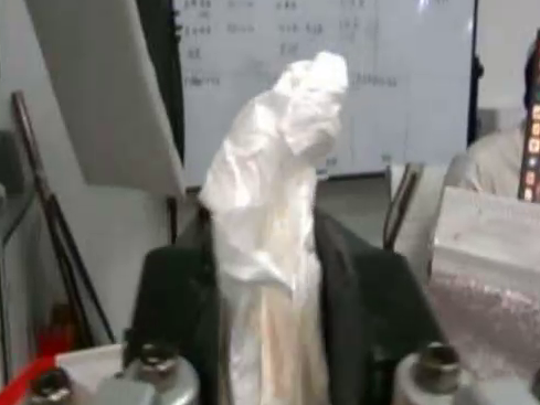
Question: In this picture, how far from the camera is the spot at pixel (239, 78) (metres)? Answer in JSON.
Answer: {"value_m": 2.49}

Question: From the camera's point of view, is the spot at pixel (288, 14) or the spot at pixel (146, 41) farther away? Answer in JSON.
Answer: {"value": "spot at pixel (288, 14)"}

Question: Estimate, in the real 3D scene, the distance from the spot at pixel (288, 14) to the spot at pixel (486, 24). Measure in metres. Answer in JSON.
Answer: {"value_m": 1.06}

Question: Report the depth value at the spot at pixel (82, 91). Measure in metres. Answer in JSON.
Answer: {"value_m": 1.56}

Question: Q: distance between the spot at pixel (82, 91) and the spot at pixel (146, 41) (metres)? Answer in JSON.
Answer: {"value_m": 0.28}

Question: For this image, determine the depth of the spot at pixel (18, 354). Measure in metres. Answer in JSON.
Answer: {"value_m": 1.80}

